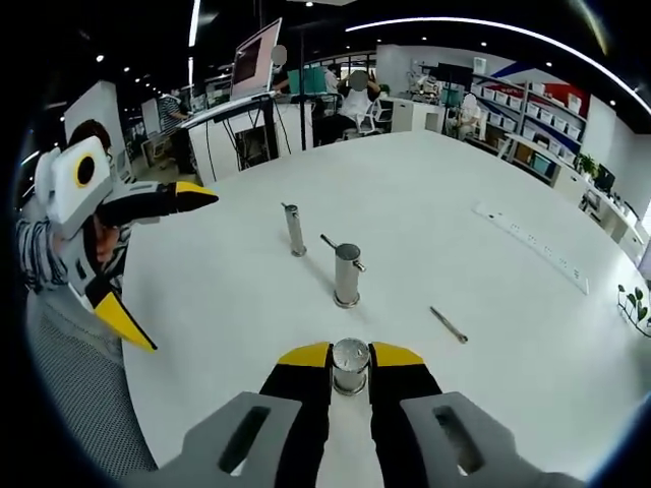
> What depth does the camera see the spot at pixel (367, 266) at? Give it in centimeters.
I'd say 23.9 cm.
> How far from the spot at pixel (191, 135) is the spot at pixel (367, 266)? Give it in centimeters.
Around 194.1 cm.
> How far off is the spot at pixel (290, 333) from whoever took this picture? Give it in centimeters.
About 18.0 cm.
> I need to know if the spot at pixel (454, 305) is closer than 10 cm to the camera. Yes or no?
no
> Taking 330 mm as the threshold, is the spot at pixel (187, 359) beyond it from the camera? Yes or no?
no
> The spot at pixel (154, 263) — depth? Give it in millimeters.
Close to 236 mm.
